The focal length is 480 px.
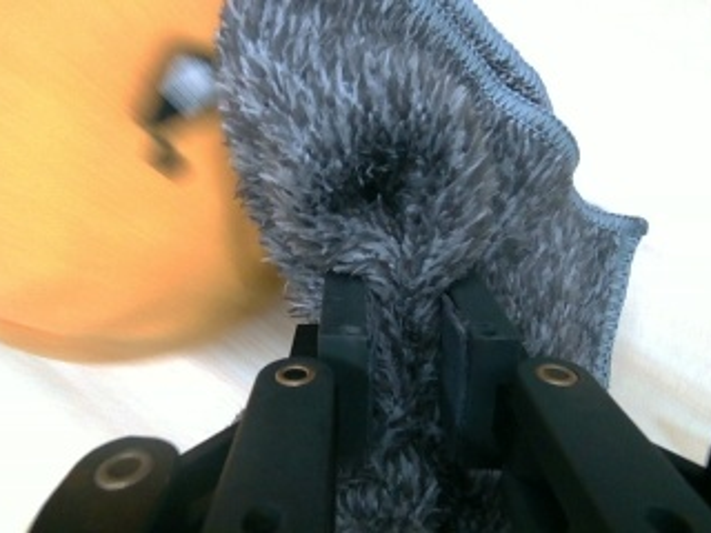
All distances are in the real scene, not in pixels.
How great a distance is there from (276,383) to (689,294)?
15.8cm

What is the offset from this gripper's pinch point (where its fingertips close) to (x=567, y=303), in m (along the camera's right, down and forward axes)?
(0.042, 0.002, 0.003)

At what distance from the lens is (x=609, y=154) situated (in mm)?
176

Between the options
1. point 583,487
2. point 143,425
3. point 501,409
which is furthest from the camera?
point 143,425

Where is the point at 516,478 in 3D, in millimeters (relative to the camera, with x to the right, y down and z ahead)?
(23, 31, 70)

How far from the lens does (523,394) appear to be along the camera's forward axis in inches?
2.60

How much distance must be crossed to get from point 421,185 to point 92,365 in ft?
0.480

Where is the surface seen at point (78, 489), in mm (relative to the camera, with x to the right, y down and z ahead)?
(-30, 25, 53)

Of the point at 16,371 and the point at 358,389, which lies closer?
the point at 358,389

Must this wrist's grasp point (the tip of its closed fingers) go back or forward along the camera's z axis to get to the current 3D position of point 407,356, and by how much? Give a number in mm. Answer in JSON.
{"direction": "back", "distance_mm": 23}

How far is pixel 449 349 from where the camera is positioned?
0.273 feet

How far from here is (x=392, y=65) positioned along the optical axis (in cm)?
8.8

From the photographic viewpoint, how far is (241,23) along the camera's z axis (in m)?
0.086

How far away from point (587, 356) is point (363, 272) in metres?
0.071

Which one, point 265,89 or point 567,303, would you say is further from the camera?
point 567,303

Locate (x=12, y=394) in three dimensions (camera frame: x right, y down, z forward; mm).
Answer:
(-125, 47, 175)

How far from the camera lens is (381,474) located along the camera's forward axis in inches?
3.37

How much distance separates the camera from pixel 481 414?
0.247 ft

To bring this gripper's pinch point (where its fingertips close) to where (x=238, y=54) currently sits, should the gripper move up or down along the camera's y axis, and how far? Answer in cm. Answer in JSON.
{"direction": "up", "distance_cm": 4.5}

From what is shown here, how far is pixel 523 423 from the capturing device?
6.5 cm

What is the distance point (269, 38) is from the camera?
0.282ft

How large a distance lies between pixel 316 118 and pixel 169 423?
5.07 inches

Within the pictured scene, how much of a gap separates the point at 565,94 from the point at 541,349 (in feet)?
0.386

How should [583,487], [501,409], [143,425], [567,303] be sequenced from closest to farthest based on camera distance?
[583,487] → [501,409] → [567,303] → [143,425]

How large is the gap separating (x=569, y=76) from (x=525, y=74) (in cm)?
9.2

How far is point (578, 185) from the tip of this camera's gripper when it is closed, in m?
0.102

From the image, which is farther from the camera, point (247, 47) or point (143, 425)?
point (143, 425)
